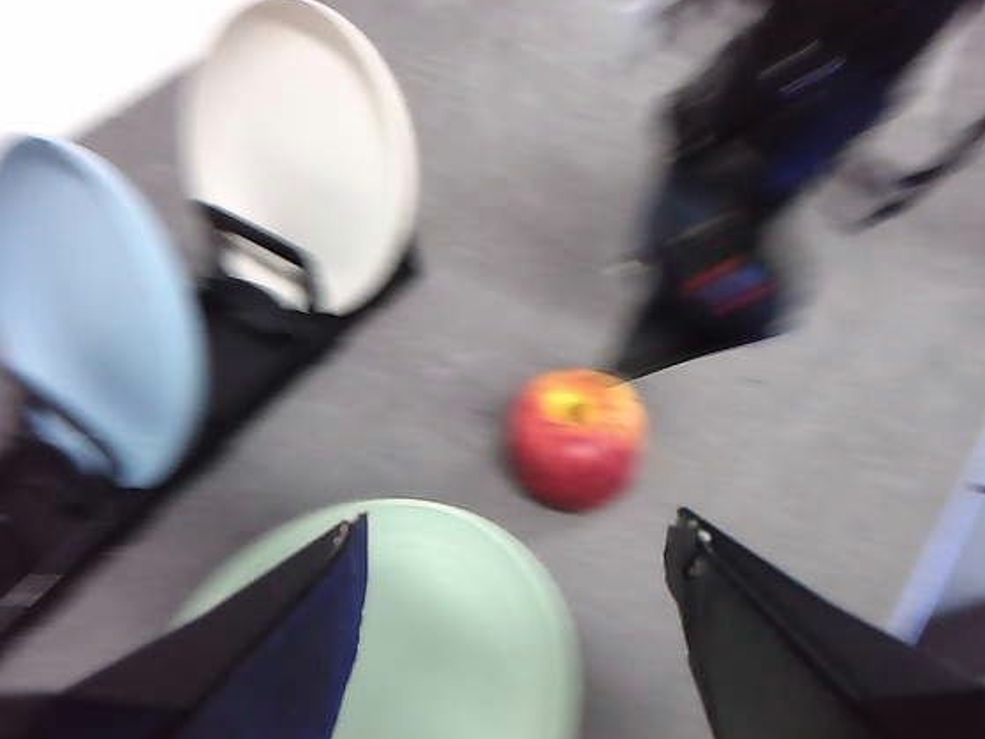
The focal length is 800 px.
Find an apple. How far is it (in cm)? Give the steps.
Position in the image: (580, 424)
Edges: (577, 371), (577, 510)
Span in pixels = 510 - 371 = 139 px
Physical span ≈ 7.5 cm
Distance from the camera = focal length × physical span / span in pixels = 800 × 7.5 / 139 = 43.2 cm
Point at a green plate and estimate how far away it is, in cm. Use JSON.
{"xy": [462, 701], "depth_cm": 39.0}
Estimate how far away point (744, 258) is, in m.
0.30
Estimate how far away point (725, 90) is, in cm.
27.5
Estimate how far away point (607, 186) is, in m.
0.62
